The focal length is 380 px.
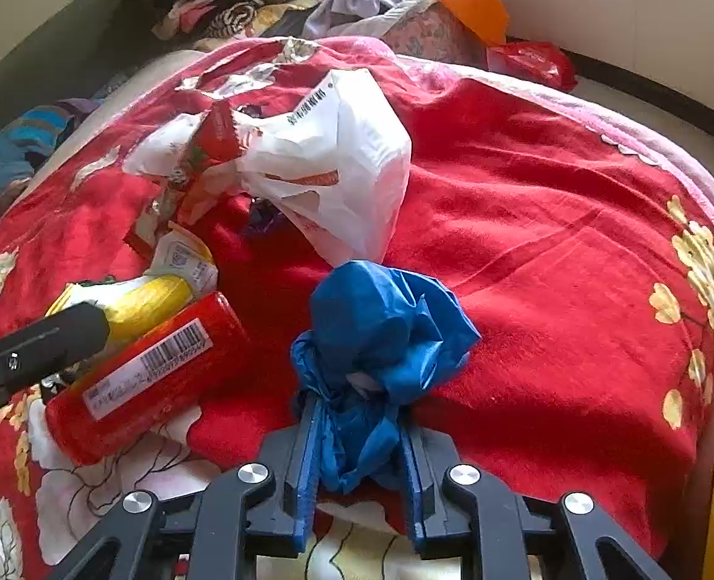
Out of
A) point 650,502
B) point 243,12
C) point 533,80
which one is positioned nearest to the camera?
point 650,502

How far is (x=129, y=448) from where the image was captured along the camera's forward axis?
5.33 inches

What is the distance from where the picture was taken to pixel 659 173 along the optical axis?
0.152 metres

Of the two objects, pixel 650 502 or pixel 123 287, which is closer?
pixel 650 502

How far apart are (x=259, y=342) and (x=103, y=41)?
83.00 inches

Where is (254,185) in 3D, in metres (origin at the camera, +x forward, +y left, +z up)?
(0.149, 0.042, 0.043)

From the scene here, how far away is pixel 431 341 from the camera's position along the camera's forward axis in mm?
101

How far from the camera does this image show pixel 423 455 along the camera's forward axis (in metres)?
0.085

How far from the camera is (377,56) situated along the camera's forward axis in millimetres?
279

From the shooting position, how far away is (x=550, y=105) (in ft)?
0.698

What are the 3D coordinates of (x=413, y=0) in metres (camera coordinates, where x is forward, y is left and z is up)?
(0.990, -0.187, 0.972)

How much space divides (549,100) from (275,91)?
0.766 feet

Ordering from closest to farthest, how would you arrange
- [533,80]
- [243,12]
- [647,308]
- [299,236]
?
[647,308] → [299,236] → [533,80] → [243,12]

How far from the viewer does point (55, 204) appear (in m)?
0.427

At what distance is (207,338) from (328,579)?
97mm

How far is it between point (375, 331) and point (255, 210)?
0.391ft

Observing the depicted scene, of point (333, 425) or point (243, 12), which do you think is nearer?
point (333, 425)

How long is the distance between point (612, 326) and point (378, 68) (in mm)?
243

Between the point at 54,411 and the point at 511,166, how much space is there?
24.6cm

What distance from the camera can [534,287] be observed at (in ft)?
0.449

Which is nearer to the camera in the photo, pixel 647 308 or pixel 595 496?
pixel 595 496

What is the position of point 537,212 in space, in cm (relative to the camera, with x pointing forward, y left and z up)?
(16.1, -8.3, 3.7)

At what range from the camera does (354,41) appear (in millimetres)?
331
